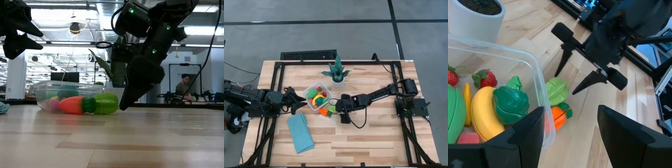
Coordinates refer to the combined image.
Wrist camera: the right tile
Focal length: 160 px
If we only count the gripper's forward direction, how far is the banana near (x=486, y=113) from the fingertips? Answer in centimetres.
9.1cm forward.
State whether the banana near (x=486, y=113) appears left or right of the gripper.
The banana near (x=486, y=113)? left.
